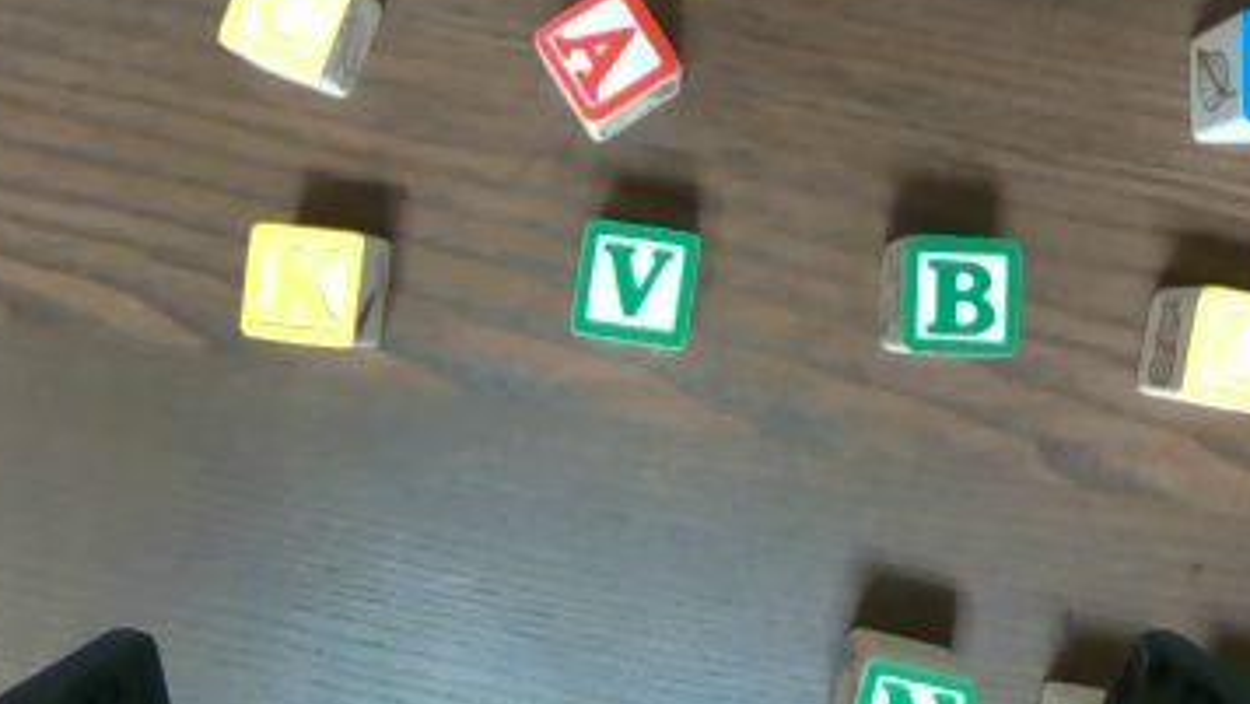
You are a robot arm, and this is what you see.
In the real world, how wide is the yellow block @ 306,260? Reply in plain English.
Answer:
roughly 3.2 cm
